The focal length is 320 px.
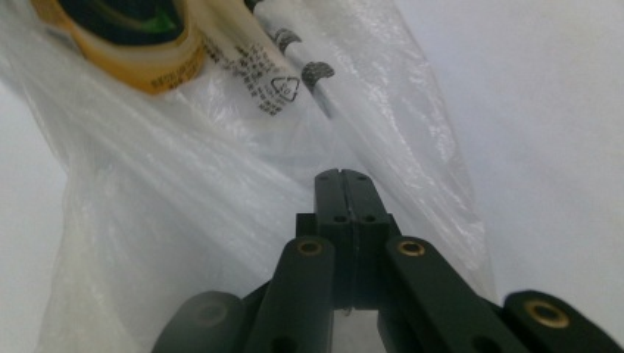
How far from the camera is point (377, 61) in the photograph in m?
0.175

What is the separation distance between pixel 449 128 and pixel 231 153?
11.2cm

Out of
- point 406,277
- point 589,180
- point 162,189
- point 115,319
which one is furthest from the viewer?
point 589,180

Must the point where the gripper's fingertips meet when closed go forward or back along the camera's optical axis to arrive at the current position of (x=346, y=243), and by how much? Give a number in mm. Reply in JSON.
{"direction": "back", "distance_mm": 33}

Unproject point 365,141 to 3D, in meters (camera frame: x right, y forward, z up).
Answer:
(0.025, 0.148, 0.016)

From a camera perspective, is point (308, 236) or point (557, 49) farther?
point (557, 49)

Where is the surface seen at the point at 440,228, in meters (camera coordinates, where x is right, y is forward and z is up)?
(0.054, 0.134, -0.022)

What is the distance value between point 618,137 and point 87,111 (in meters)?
0.268

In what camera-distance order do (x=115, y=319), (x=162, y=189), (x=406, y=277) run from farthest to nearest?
(x=162, y=189)
(x=115, y=319)
(x=406, y=277)

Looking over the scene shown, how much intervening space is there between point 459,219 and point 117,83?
15.6cm

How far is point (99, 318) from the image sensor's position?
9.8 centimetres

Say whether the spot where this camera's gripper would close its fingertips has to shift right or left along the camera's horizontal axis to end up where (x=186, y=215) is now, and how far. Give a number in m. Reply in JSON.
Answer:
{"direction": "left", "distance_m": 0.058}

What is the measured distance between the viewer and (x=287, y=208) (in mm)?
130

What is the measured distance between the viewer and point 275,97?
152 millimetres

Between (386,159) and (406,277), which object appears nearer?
(406,277)

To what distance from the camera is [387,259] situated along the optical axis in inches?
2.72

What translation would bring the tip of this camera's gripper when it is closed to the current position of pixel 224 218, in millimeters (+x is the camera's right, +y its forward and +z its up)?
(-43, 14, -10)

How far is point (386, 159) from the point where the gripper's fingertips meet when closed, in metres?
0.043

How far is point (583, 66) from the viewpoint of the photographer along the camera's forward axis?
0.648 ft

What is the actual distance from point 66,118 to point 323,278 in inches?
5.25

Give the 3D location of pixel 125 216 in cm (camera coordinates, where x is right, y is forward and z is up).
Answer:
(-7.1, 12.1, -1.6)

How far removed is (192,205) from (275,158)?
4.1cm

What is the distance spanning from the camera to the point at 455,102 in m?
0.178

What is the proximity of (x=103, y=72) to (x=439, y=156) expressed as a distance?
0.493 feet

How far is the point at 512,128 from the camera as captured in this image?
17.4 centimetres

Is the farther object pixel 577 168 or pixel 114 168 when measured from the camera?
pixel 577 168

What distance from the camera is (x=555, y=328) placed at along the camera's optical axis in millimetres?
52
